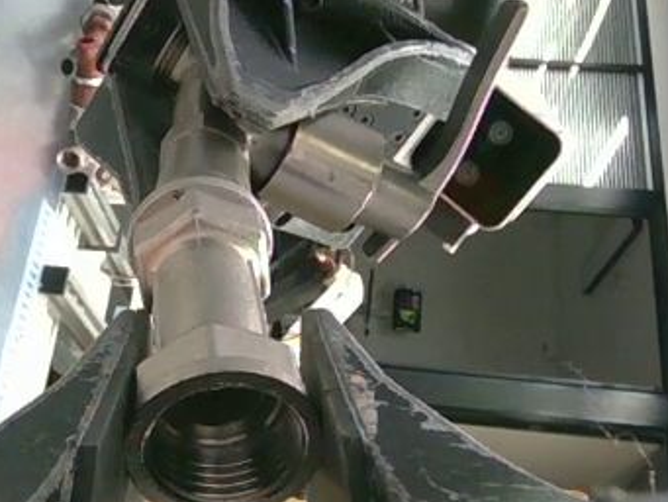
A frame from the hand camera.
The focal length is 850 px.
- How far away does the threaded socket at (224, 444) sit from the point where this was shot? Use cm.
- ~11 centimetres.
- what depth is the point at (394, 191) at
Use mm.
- ~216 millimetres.
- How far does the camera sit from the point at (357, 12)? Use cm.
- ~24 centimetres.
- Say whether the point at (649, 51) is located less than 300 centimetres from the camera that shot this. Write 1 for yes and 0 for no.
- 0
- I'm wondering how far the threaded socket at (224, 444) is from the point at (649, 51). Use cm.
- ~469 centimetres.
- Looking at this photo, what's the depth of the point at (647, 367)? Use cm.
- ~417 centimetres.
